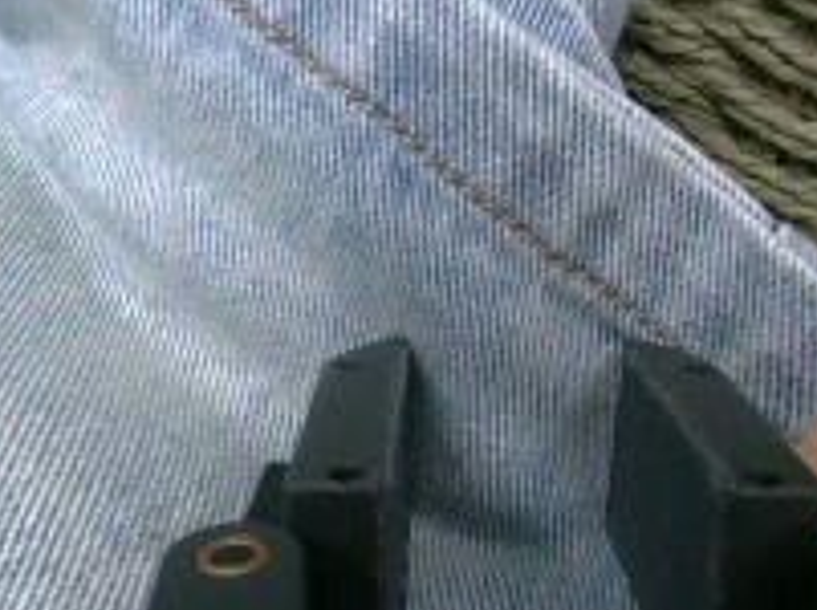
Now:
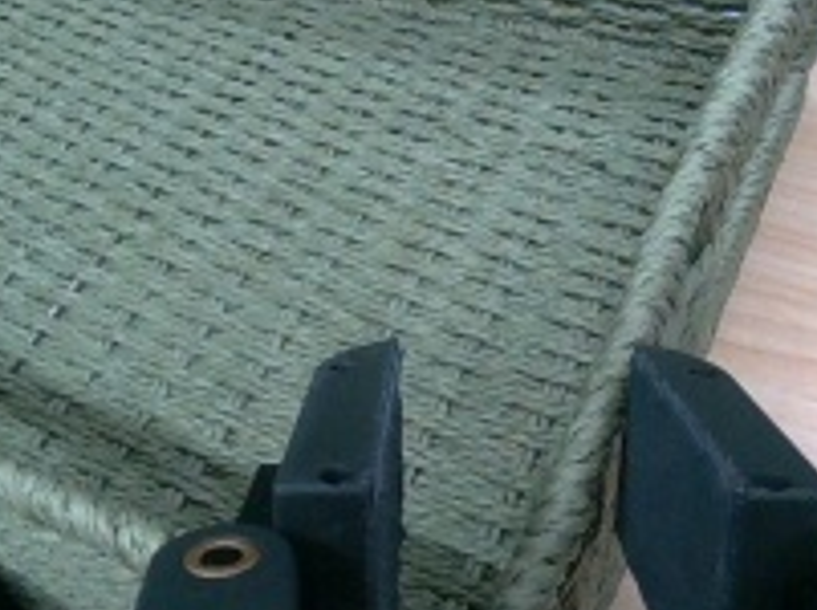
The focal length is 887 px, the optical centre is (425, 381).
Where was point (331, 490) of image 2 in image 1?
on the gripper
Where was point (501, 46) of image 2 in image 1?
out of view
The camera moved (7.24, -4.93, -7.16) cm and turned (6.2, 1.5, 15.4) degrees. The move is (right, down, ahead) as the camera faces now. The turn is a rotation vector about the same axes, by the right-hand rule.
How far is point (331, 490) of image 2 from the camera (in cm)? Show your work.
In image 1: it moves with the camera, so can't triangulate
Depth by eye ≈ 7.5 cm
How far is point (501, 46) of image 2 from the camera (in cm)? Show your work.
In image 1: out of view, so can't triangulate
Depth by eye ≈ 32.2 cm
